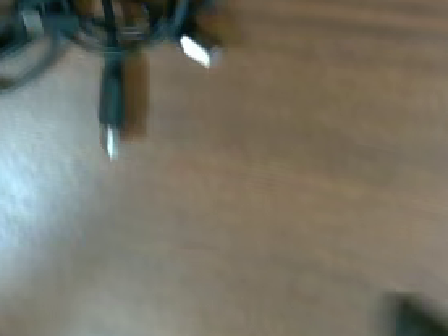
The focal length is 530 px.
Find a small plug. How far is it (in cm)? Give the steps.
Location: (112, 89)
Edge pixels: (111, 58), (111, 159)
Size in pixels = 159 - 58 = 101 px
Actual size ≈ 5.0 cm
Distance from the camera = focal length × actual size / size in pixels = 530 × 5.0 / 101 = 26.2 cm
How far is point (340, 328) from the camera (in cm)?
23.5
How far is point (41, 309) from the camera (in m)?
0.310
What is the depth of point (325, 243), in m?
0.225
